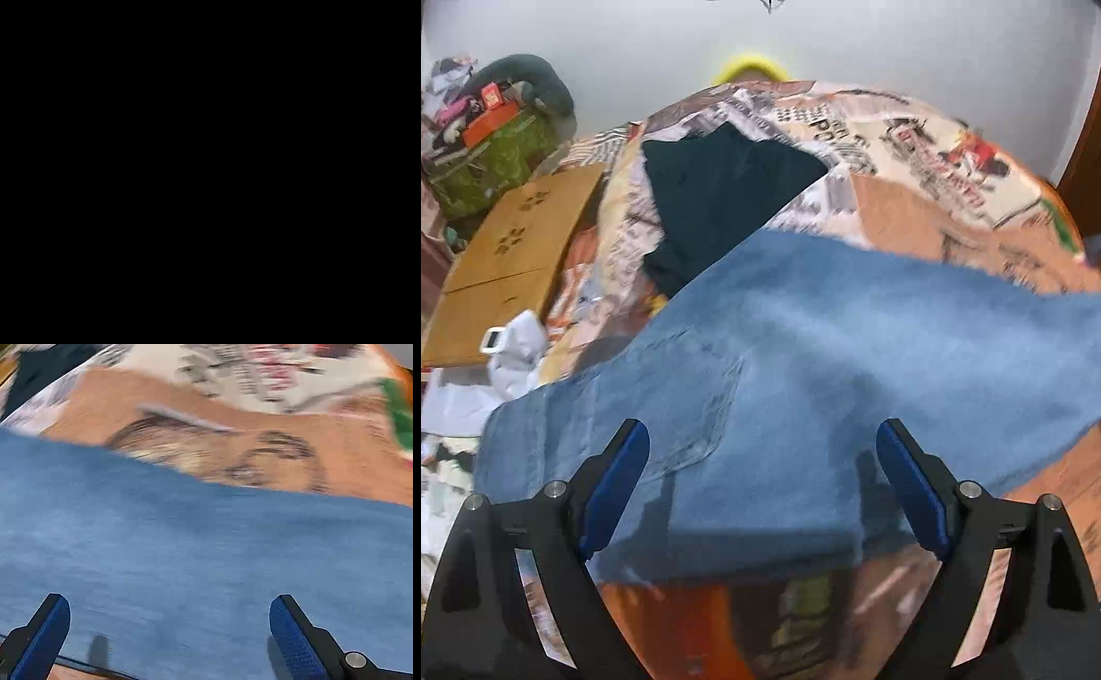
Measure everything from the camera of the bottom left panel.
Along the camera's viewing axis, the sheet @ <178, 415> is 346 mm out.
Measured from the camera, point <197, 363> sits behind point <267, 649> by 257 mm.
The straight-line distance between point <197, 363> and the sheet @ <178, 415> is 124 mm.
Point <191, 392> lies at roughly 371 mm from the camera.
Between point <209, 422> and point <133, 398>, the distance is 98 mm.
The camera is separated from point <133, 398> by 343 mm.
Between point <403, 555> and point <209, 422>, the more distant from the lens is point <209, 422>.
